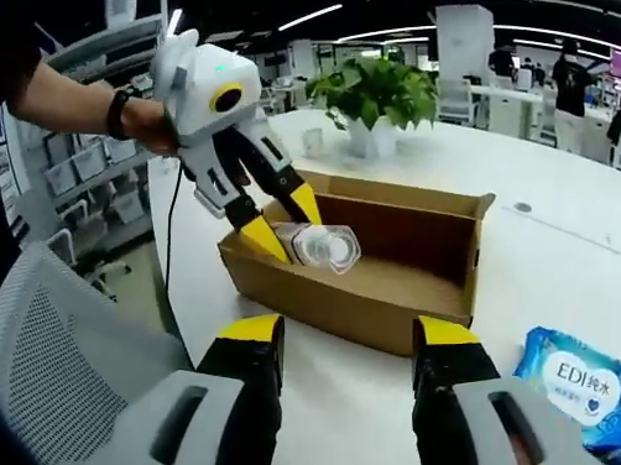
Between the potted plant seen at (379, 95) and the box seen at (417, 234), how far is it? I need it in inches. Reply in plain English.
Best guess: 17.3 in.
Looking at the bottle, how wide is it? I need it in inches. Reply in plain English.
Just about 1.1 in.
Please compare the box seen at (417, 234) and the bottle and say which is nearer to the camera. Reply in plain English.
Pretty sure it's the bottle.
